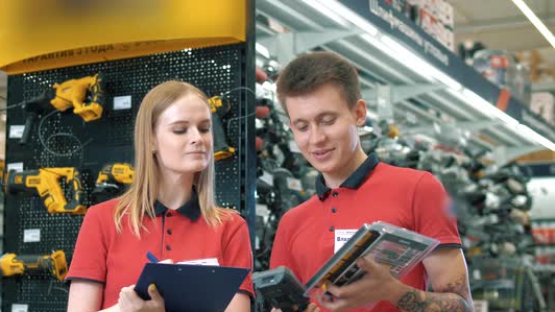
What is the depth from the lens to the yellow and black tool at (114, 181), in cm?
366.4
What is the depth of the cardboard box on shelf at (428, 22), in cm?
601.2
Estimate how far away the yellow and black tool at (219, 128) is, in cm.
335.7
